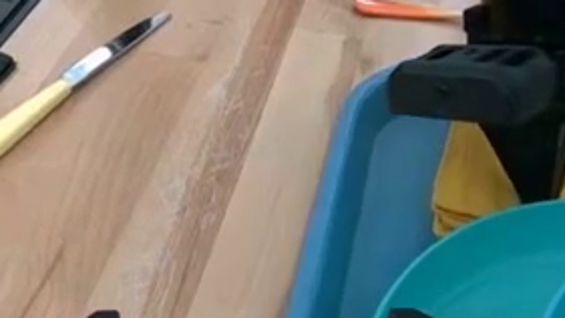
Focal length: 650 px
How far away does pixel (183, 39) sit from the point where this was shot?
44.2 centimeters.

Distance of pixel (505, 182) from the lens?
34.7 centimeters.

Compute the depth of pixel (260, 170) in camera coordinates.
36.0 centimeters.

Is distance camera to pixel (123, 258) smaller than 20 centimeters?
No.

Please report the distance between the lens and pixel (541, 266).
31.0 centimeters.

Distance from pixel (260, 170) to pixel (545, 246)?
14.3 centimeters.

